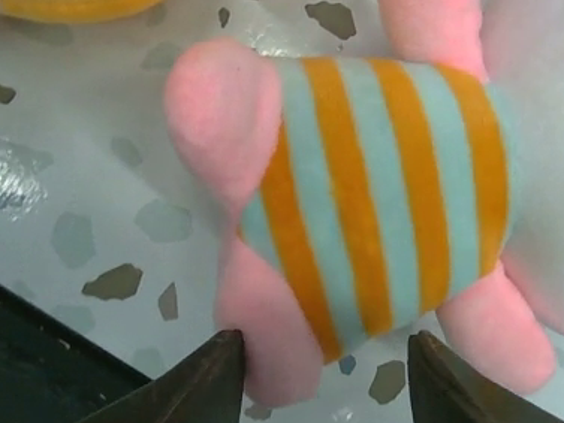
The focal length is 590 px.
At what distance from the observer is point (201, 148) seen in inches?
5.27

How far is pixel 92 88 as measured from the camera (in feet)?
0.665

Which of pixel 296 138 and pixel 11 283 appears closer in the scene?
pixel 296 138

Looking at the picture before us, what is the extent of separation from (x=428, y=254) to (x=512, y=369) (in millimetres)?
46

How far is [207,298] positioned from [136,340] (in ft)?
0.095

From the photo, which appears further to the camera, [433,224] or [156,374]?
[156,374]

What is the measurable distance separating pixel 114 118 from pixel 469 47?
116 mm

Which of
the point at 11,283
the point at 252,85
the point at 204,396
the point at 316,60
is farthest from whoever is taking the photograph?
the point at 11,283

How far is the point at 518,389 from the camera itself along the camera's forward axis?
166 mm

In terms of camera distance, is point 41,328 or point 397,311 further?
point 41,328

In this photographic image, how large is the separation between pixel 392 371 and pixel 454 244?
3.66 inches

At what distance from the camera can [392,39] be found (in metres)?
0.172

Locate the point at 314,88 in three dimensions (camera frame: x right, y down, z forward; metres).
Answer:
(0.008, -0.029, 0.145)

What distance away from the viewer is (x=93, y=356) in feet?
0.687

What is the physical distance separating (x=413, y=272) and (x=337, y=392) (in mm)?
92

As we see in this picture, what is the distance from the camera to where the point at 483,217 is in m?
0.154

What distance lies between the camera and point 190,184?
0.690ft

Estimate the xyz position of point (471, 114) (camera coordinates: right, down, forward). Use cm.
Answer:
(4.9, -2.5, 15.2)

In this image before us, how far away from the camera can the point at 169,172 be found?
0.685ft

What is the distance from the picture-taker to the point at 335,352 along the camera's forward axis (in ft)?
0.518

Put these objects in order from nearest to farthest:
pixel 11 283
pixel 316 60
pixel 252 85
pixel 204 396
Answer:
pixel 204 396, pixel 252 85, pixel 316 60, pixel 11 283

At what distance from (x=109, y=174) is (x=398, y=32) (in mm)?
105

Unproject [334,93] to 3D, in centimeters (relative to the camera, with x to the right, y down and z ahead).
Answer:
(1.3, -2.8, 14.6)
